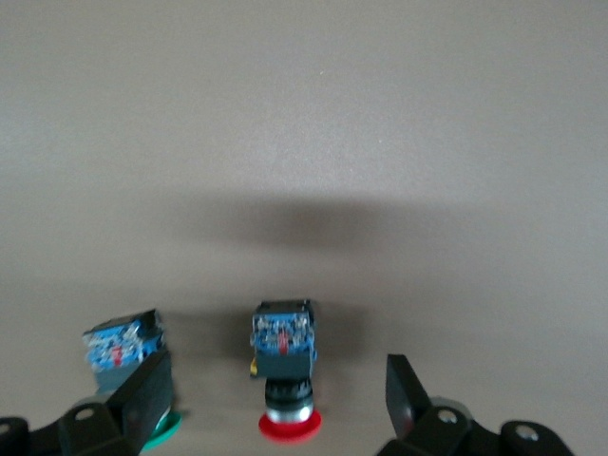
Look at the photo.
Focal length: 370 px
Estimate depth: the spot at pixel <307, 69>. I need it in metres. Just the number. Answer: 0.220
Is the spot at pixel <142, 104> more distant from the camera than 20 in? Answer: no
